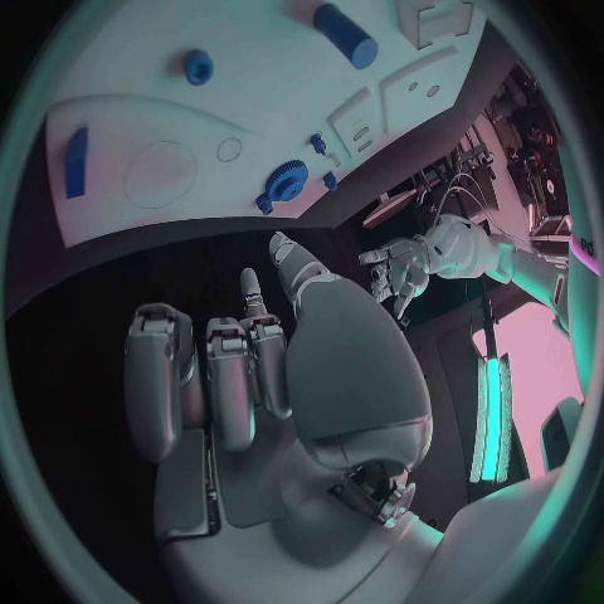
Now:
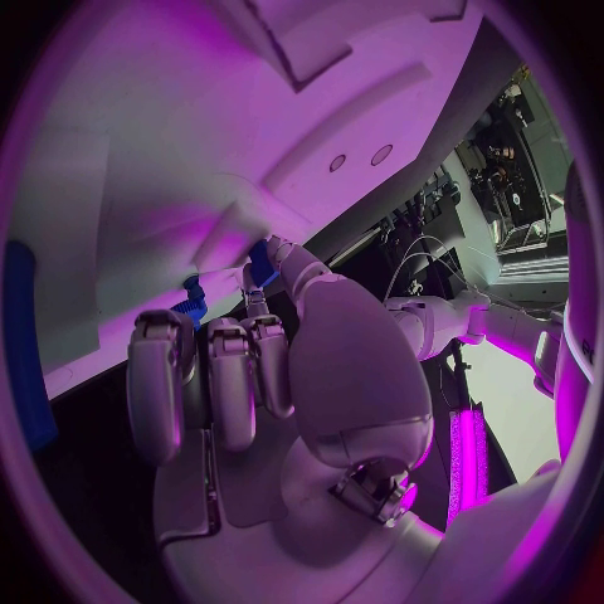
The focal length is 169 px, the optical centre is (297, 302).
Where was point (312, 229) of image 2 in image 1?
[382, 141]
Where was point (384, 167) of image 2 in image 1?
[432, 104]
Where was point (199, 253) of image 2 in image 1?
[336, 114]
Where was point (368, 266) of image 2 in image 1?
[400, 230]
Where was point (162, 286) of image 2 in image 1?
[305, 129]
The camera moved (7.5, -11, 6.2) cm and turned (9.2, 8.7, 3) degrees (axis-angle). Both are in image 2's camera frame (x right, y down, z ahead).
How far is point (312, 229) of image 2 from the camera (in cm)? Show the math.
Same point in image 1: (382, 141)
Lens distortion: too large to triangulate
Estimated depth ~ 19.4 cm
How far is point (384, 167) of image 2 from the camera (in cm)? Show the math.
Same point in image 1: (432, 104)
Lens distortion: too large to triangulate
Estimated depth ~ 13.7 cm
